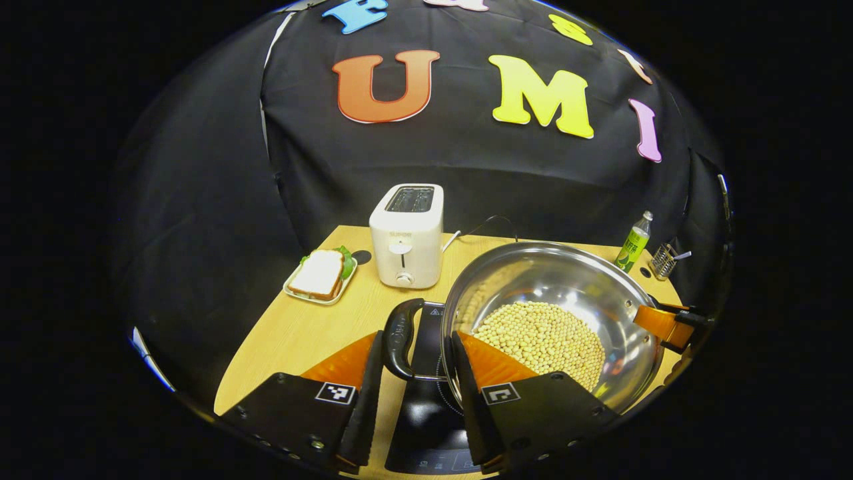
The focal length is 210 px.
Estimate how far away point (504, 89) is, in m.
0.41
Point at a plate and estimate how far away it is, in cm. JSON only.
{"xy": [324, 302], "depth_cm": 33.0}
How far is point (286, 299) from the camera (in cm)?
34.4
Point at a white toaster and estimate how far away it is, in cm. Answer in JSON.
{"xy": [407, 217], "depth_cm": 32.8}
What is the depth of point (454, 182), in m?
0.57
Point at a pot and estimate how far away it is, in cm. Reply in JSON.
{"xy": [549, 272], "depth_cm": 22.1}
